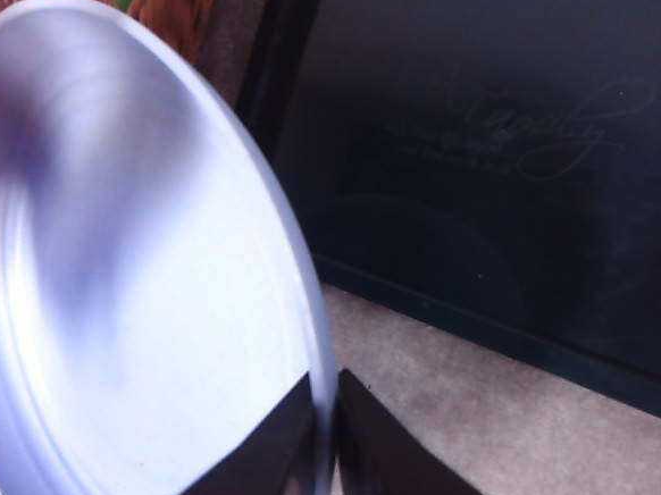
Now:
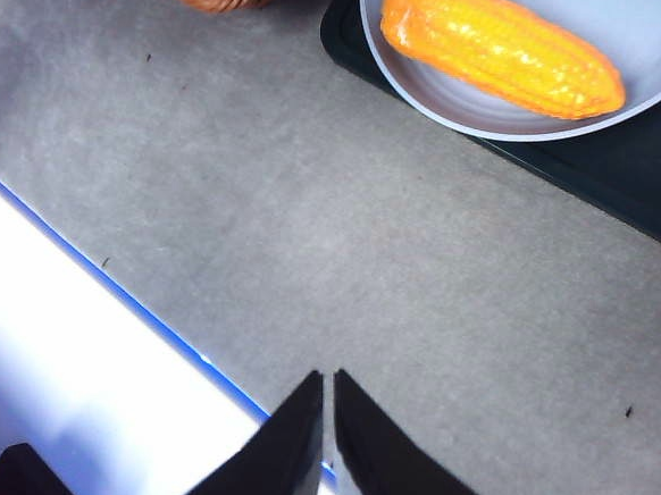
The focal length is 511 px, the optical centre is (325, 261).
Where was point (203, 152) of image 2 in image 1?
hidden
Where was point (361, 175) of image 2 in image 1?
hidden
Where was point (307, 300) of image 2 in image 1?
out of view
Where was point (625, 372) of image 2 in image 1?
out of view
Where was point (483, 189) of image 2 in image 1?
[456, 393]
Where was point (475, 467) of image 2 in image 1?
out of view
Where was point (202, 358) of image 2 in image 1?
out of view
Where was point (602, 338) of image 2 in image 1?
out of view
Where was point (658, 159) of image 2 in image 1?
out of view
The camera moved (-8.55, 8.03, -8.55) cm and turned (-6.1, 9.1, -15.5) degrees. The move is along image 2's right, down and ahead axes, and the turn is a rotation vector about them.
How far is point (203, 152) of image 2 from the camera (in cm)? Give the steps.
Same point in image 1: hidden, so can't triangulate
Depth ≈ 36.5 cm
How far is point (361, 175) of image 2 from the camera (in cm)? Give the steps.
Same point in image 1: hidden, so can't triangulate
Depth ≈ 32.3 cm
